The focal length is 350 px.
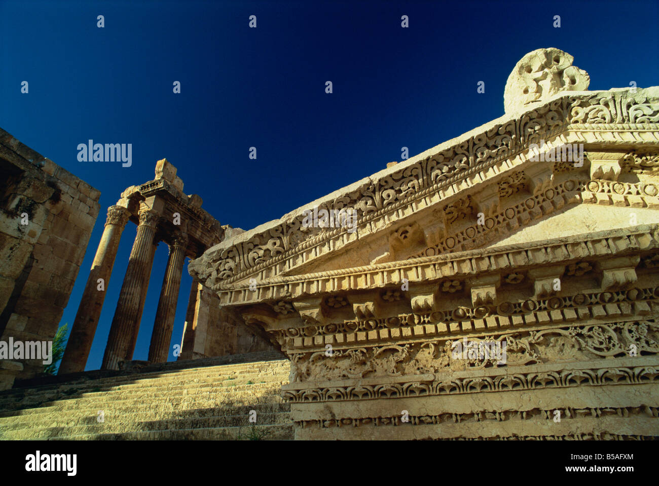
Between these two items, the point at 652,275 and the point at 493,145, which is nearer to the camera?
the point at 652,275

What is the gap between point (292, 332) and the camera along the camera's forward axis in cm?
352

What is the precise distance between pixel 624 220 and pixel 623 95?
1458mm

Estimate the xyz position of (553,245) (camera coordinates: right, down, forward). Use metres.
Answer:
(1.83, 0.02, 2.86)

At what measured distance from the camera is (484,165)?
375 cm

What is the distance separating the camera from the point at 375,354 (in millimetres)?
3275

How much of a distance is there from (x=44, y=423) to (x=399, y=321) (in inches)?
321

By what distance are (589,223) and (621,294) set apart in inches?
37.5

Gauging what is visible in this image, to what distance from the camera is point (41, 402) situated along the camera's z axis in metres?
9.04

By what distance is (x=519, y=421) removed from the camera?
2.75 meters

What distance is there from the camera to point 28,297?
41.5ft

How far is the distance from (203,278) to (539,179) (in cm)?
382

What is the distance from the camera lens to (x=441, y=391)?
9.75 ft

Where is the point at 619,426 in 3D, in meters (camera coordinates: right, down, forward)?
(2.14, 1.35, 2.58)

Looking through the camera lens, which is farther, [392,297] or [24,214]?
[24,214]

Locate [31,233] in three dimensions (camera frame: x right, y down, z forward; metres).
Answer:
(-8.26, -0.26, 9.69)

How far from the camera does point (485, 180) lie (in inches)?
147

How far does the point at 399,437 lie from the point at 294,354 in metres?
1.21

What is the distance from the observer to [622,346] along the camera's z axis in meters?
2.77

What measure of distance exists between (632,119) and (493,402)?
3.36 metres
